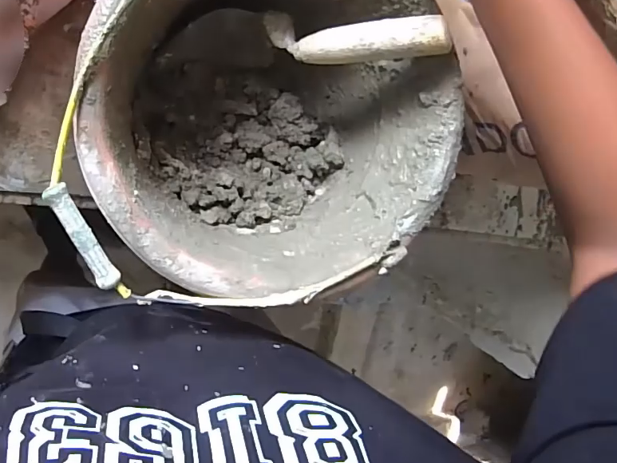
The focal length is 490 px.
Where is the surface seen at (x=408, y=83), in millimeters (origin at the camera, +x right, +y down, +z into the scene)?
(91, -125, 407)

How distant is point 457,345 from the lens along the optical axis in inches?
76.08

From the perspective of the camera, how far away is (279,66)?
1.577ft

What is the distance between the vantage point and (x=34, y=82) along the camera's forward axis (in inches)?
16.17

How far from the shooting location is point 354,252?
38.1 cm

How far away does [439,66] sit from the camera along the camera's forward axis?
1.238 ft

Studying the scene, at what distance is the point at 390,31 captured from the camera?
1.154ft

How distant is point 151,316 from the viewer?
0.365 m

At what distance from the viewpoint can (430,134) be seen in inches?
15.56

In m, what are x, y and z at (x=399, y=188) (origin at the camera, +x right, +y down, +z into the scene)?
(0.077, -0.035, 0.407)

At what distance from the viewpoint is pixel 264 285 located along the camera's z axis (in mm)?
345
